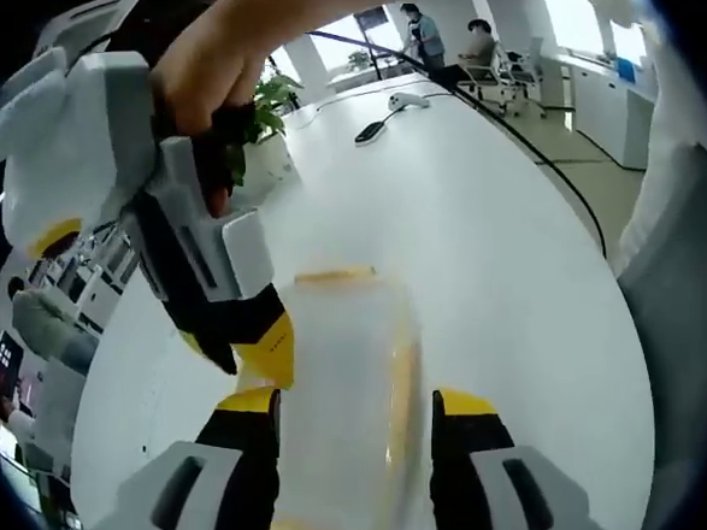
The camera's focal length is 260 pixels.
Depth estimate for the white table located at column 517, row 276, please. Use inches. 8.1
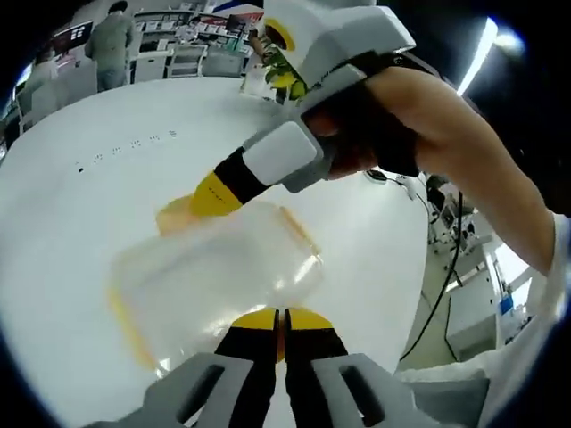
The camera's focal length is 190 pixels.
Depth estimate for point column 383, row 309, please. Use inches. 9.9
